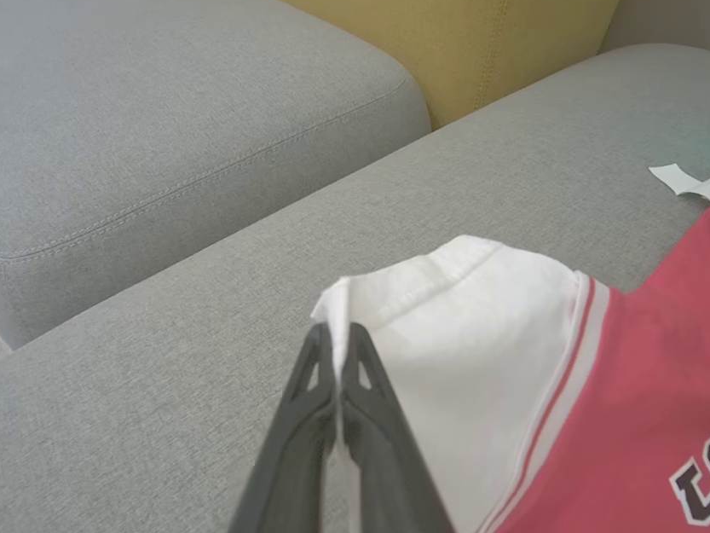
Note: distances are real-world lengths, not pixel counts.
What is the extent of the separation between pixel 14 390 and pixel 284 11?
0.65 m

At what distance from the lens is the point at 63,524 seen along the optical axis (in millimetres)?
170

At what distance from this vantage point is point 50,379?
229mm

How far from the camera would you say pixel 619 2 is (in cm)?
65.3

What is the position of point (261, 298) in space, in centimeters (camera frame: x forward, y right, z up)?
(25.8, -5.8, -2.0)

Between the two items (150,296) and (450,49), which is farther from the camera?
(450,49)

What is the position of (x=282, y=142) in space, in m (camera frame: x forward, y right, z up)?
(0.455, -0.078, 0.132)

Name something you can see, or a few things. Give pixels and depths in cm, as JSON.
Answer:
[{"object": "yellow cushion", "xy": [472, 34], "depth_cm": 53.7}]

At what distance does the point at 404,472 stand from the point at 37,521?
0.21 meters

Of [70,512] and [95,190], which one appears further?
[95,190]

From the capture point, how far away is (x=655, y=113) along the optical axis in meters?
0.40

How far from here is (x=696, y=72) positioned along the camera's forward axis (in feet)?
1.58

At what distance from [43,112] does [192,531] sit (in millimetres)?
477

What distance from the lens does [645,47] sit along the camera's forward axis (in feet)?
1.86

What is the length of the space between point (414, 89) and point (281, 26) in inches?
8.34

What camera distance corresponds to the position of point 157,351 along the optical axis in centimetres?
23.4

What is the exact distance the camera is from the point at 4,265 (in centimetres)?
34.9
